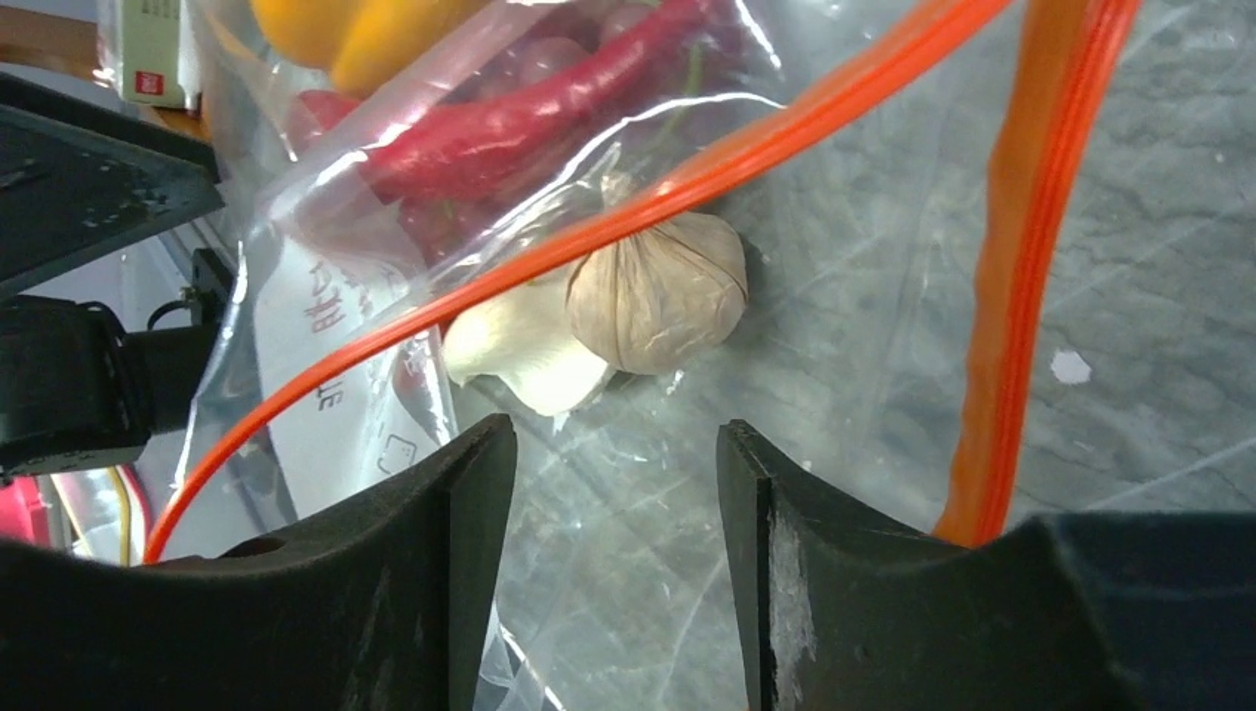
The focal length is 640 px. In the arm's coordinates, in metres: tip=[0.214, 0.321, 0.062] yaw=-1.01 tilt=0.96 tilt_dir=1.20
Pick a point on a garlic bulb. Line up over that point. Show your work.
Garlic bulb: pixel (656, 288)
Going straight down, the gripper lands at: (740, 394)
Gap right in the picture: about -0.004 m
Gap up in the picture: about 0.033 m
Picture right, in the arm's axes = (cos(yaw), sin(yaw)) = (cos(-1.01), sin(-1.01)) = (0.532, -0.847)
Picture up, in the arm's axes = (-sin(yaw), cos(yaw)) = (0.847, 0.532)
Move = gap right * picture right + gap up * picture up = -0.004 * (0.532, -0.847) + 0.033 * (0.847, 0.532) = (0.026, 0.021) m
Goal = tip + move = (0.214, 0.321) + (0.026, 0.021) = (0.240, 0.342) m
Distance to move = sqrt(0.026^2 + 0.021^2) = 0.033 m
Lined up to begin with (within 0.02 m)? 0.033 >= 0.02, so no
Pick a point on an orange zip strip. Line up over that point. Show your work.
Orange zip strip: pixel (1074, 33)
Going straight down, the gripper lands at: (740, 394)
Gap right in the picture: about 0.077 m
Gap up in the picture: about 0.084 m
Picture right, in the arm's axes = (cos(yaw), sin(yaw)) = (cos(-1.01), sin(-1.01)) = (0.532, -0.847)
Picture up, in the arm's axes = (-sin(yaw), cos(yaw)) = (0.847, 0.532)
Move = gap right * picture right + gap up * picture up = 0.077 * (0.532, -0.847) + 0.084 * (0.847, 0.532) = (0.112, -0.021) m
Goal = tip + move = (0.214, 0.321) + (0.112, -0.021) = (0.326, 0.300) m
Distance to move = sqrt(0.112^2 + (-0.021)^2) = 0.114 m
Lined up to begin with (within 0.02 m)? 0.114 >= 0.02, so no
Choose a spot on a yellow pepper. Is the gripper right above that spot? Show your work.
Yellow pepper: pixel (354, 37)
Going straight down, the gripper lands at: (740, 394)
Gap right in the picture: about -0.093 m
Gap up in the picture: about 0.103 m
Picture right, in the arm's axes = (cos(yaw), sin(yaw)) = (cos(-1.01), sin(-1.01)) = (0.532, -0.847)
Picture up, in the arm's axes = (-sin(yaw), cos(yaw)) = (0.847, 0.532)
Move = gap right * picture right + gap up * picture up = -0.093 * (0.532, -0.847) + 0.103 * (0.847, 0.532) = (0.038, 0.134) m
Goal = tip + move = (0.214, 0.321) + (0.038, 0.134) = (0.252, 0.455) m
Distance to move = sqrt(0.038^2 + 0.134^2) = 0.139 m
Lined up (within 0.02 m)? 0.139 >= 0.02, so no
